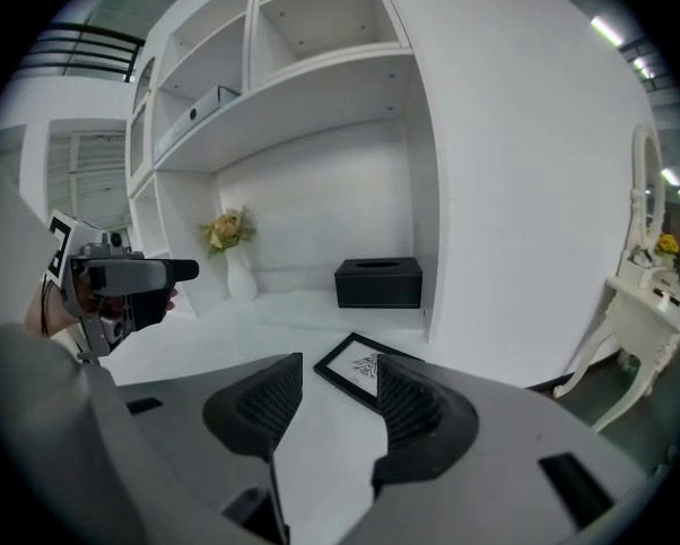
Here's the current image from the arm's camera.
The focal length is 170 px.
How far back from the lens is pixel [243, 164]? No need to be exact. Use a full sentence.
In this image, the depth of pixel [243, 164] is roughly 50 centimeters.
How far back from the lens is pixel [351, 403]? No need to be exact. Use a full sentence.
In this image, the depth of pixel [351, 403] is roughly 22 centimeters.
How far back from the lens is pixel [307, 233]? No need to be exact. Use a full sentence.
In this image, the depth of pixel [307, 233] is roughly 53 centimeters.
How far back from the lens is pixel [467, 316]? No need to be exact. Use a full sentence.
In this image, the depth of pixel [467, 316] is roughly 26 centimeters.
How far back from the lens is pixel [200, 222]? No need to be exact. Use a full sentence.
In this image, the depth of pixel [200, 222] is roughly 50 centimeters.
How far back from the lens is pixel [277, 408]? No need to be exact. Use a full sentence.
In this image, the depth of pixel [277, 408] is roughly 7 centimeters.
